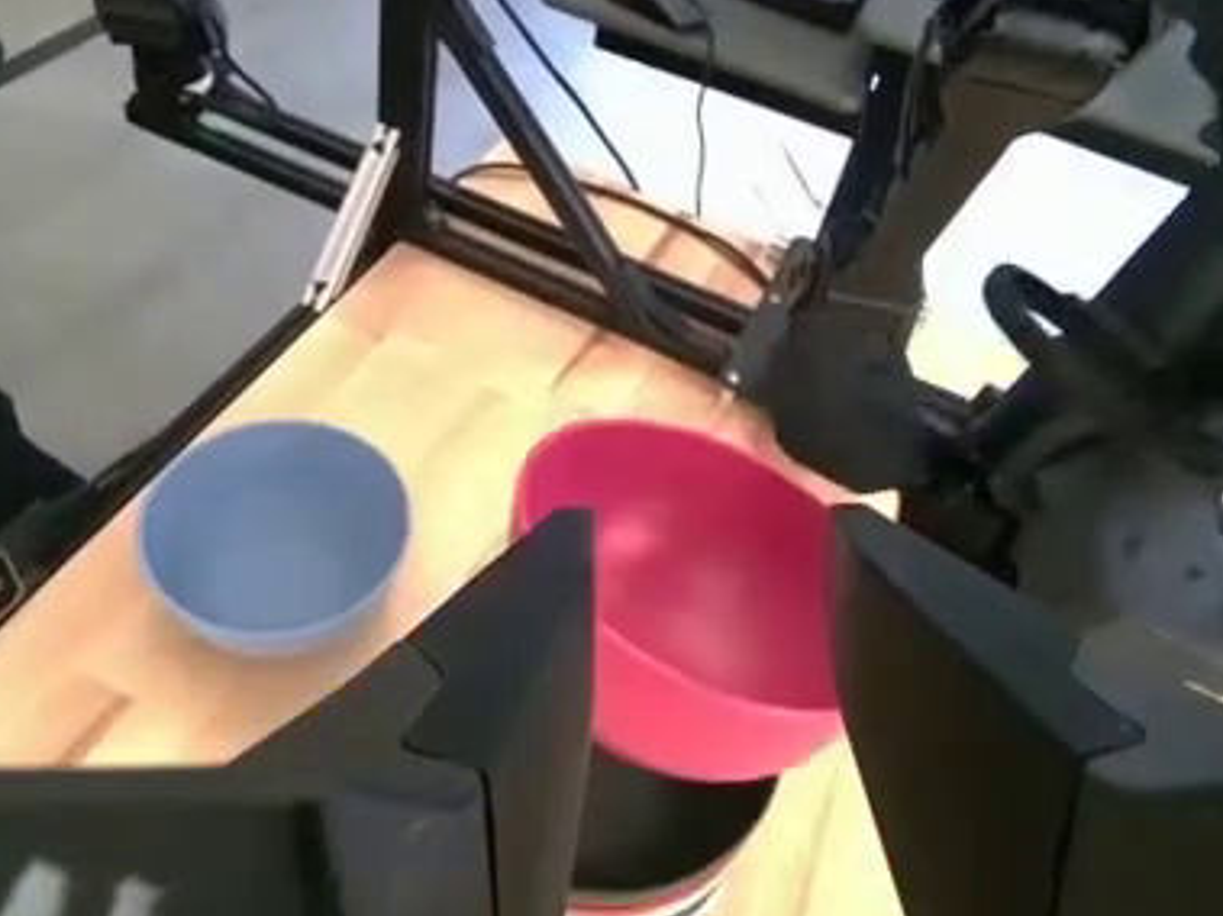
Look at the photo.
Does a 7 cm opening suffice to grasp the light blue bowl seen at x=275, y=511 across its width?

No

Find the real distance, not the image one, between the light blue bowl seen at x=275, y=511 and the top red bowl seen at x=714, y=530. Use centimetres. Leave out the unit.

35.5

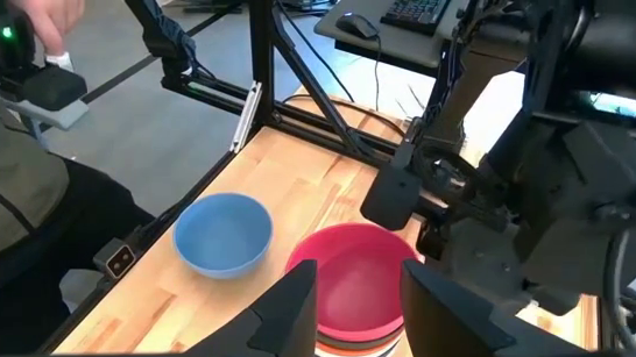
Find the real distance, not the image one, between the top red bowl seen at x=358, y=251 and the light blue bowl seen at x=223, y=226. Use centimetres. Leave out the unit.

28.6

